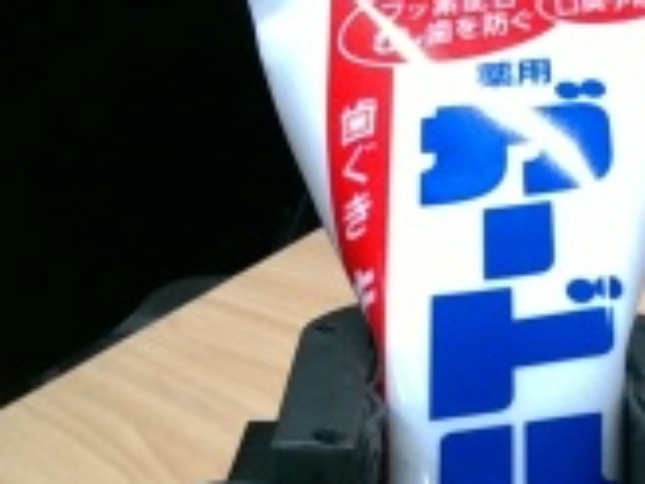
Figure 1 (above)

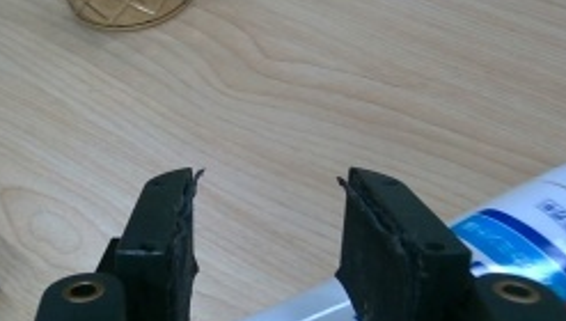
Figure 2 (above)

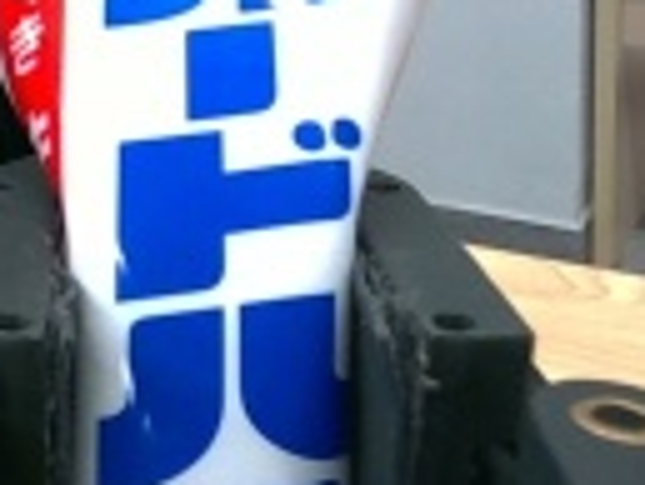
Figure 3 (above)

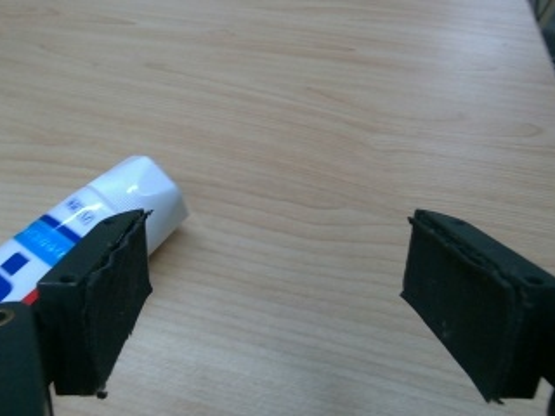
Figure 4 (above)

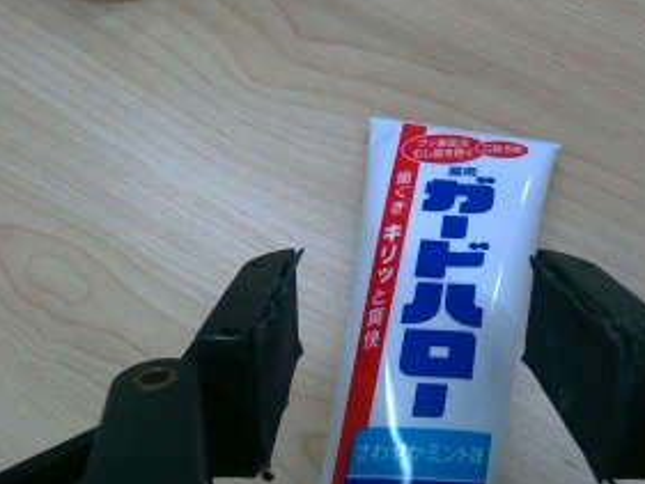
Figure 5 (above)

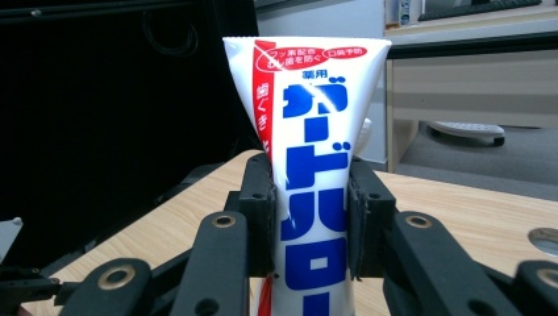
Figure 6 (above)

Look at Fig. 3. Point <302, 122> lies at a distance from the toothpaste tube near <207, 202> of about one centimetre.
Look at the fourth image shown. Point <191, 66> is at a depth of twenty-six centimetres.
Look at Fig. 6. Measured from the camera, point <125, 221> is one hundred thirty-one centimetres away.
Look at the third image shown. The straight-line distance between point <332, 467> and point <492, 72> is one hundred forty-one centimetres.
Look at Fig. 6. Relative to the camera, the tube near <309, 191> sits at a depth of eight centimetres.
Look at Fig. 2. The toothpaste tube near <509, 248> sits thirteen centimetres from the camera.
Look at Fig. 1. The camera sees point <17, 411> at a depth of forty-two centimetres.
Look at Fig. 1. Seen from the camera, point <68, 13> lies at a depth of one hundred twenty-seven centimetres.
